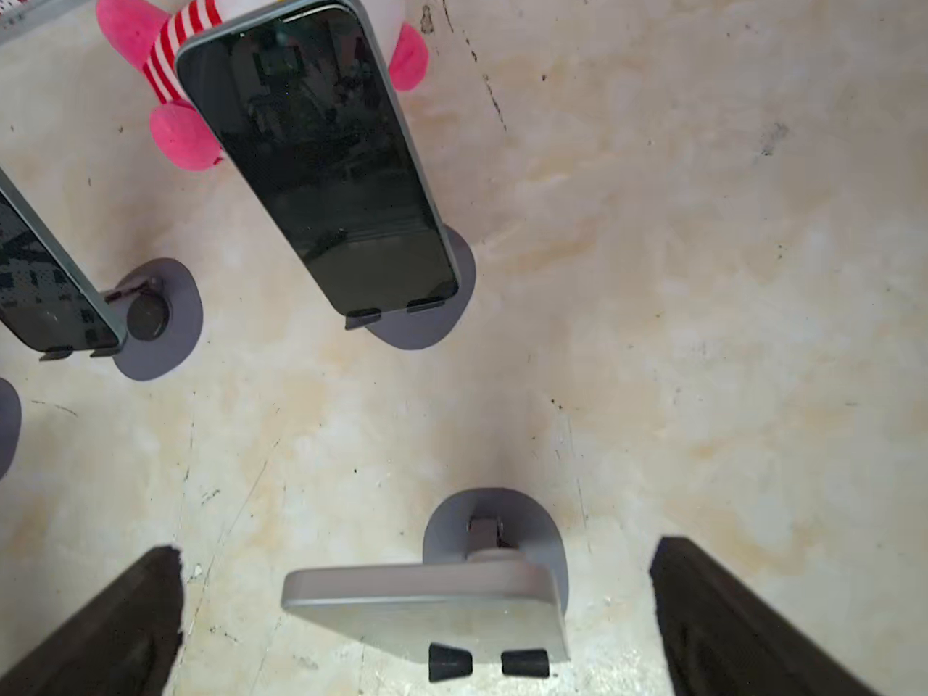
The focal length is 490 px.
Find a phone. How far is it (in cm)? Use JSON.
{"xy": [282, 76], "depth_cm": 16.9}
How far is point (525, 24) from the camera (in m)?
0.330
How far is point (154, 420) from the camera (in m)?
0.352
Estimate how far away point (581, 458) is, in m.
0.279
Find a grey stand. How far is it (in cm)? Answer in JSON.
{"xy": [156, 297], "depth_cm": 36.1}
